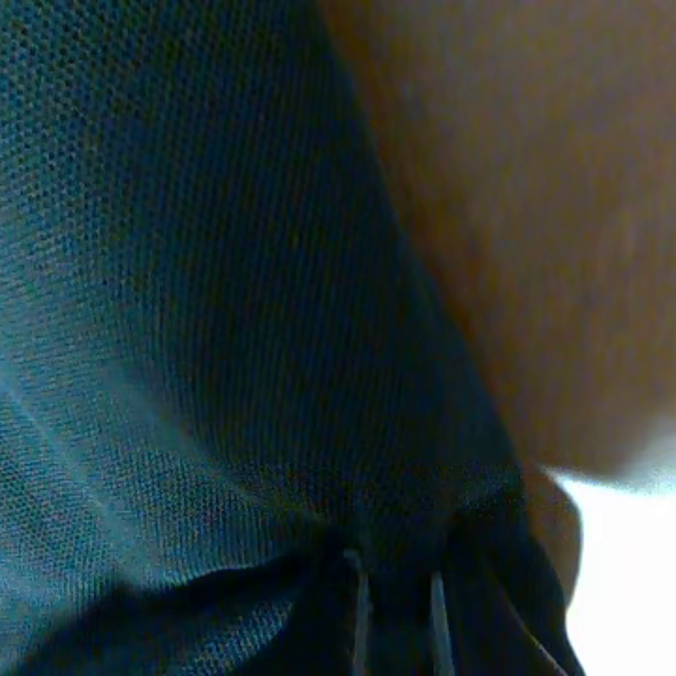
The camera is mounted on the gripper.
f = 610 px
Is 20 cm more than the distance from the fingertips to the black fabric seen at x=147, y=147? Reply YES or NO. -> YES
